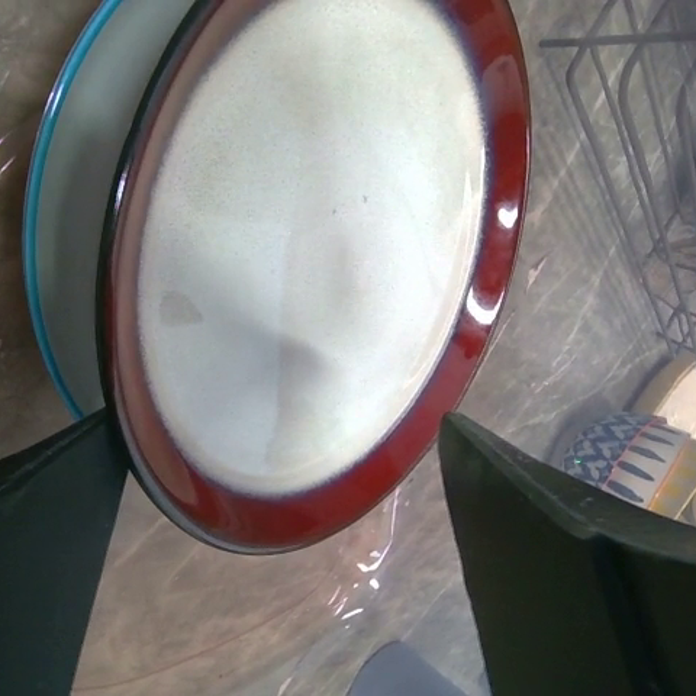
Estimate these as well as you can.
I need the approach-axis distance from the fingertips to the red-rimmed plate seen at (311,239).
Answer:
65 mm
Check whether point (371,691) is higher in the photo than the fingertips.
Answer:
No
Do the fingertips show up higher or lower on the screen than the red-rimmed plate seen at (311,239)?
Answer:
Lower
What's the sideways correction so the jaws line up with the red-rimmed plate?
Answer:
Right 6 mm
